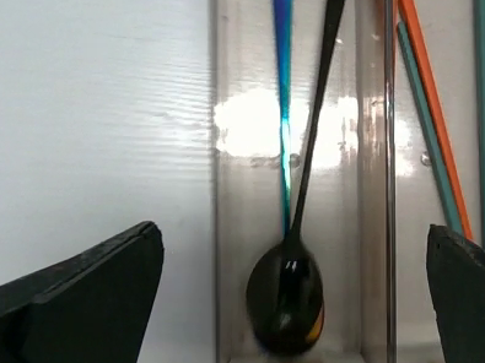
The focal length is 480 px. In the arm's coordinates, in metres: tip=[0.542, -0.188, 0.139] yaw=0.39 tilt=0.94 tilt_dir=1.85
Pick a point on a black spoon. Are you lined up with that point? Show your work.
Black spoon: at (285, 301)
Going straight down, the gripper lands at: (268, 219)
Offset right in the image ≈ 0.007 m
Offset up in the image ≈ -0.040 m
Image right, in the arm's axes = (cos(yaw), sin(yaw)) = (cos(0.39), sin(0.39)) = (0.925, 0.380)
Image up, in the arm's axes = (-sin(yaw), cos(yaw)) = (-0.380, 0.925)
Move = offset right * image right + offset up * image up = 0.007 * (0.925, 0.380) + (-0.040) * (-0.380, 0.925) = (0.022, -0.034) m
New position = tip + move = (0.542, -0.188) + (0.022, -0.034) = (0.564, -0.222) m
Length of the move = sqrt(0.022^2 + (-0.034)^2) = 0.040 m
Lined up (within 0.02 m)? 0.040 >= 0.02, so no
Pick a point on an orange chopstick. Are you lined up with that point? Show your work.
Orange chopstick: at (408, 9)
Going straight down, the gripper lands at: (268, 219)
Offset right in the image ≈ 0.078 m
Offset up in the image ≈ 0.119 m
Image right, in the arm's axes = (cos(yaw), sin(yaw)) = (cos(0.39), sin(0.39)) = (0.925, 0.380)
Image up, in the arm's axes = (-sin(yaw), cos(yaw)) = (-0.380, 0.925)
Move = offset right * image right + offset up * image up = 0.078 * (0.925, 0.380) + 0.119 * (-0.380, 0.925) = (0.027, 0.140) m
New position = tip + move = (0.542, -0.188) + (0.027, 0.140) = (0.569, -0.048) m
Length of the move = sqrt(0.027^2 + 0.140^2) = 0.143 m
Lined up (within 0.02 m)? 0.143 >= 0.02, so no
